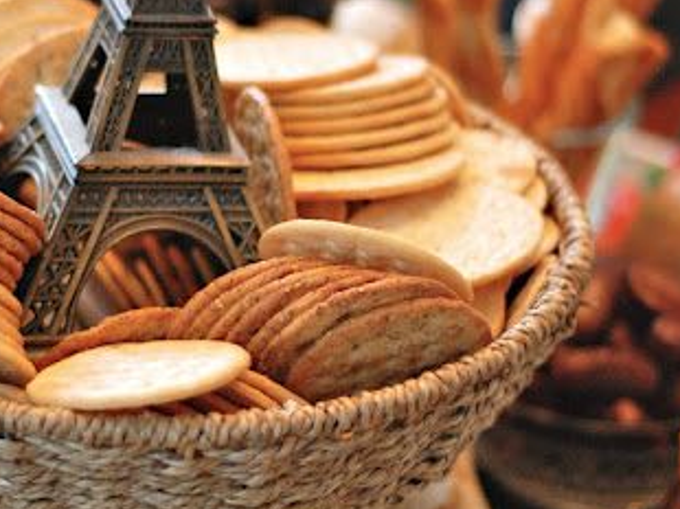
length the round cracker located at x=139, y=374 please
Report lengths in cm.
6.6
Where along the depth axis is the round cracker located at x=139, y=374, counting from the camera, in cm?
76.2
